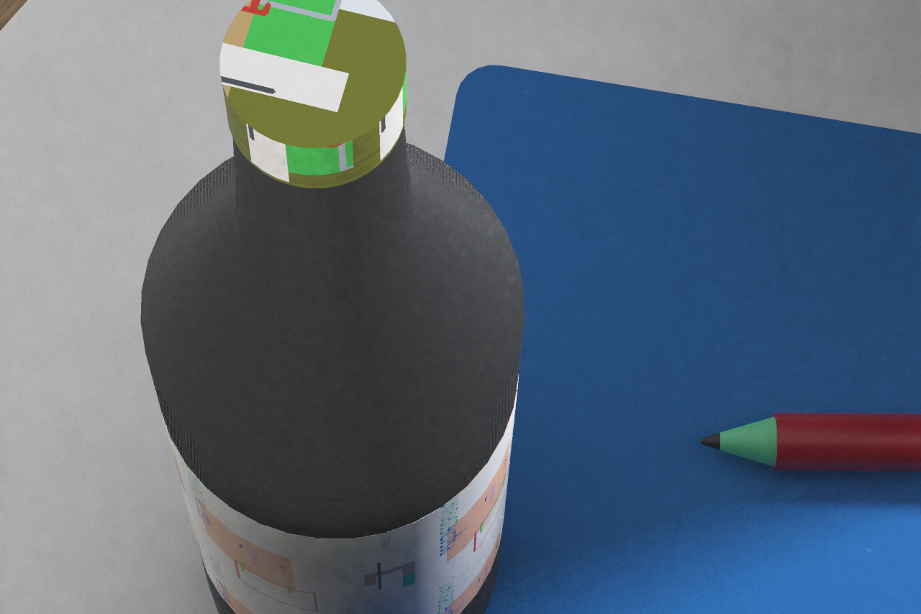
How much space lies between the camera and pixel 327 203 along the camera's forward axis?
18.98 inches

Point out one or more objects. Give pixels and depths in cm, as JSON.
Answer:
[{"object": "bottle", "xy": [334, 336], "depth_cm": 52.7}]

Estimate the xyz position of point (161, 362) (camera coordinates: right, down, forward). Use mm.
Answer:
(-58, 11, 562)

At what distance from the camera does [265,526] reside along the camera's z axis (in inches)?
23.38

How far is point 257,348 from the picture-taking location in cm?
53.4

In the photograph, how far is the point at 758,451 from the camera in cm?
74.6

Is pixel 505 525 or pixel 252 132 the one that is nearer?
pixel 252 132

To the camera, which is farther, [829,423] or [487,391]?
[829,423]

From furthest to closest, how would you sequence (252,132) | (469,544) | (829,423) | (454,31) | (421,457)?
(454,31) → (829,423) → (469,544) → (421,457) → (252,132)

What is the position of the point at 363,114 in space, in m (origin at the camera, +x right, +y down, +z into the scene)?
(-0.016, -0.031, 0.460)

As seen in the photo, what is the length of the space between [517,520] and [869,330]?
0.354 feet

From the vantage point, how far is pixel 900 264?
0.776 meters

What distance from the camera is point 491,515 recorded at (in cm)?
65.0

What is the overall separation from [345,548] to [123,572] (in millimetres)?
159

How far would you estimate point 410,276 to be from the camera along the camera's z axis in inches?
20.72

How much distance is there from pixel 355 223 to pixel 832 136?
320mm

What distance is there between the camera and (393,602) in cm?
65.0

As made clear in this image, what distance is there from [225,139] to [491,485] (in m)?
0.196
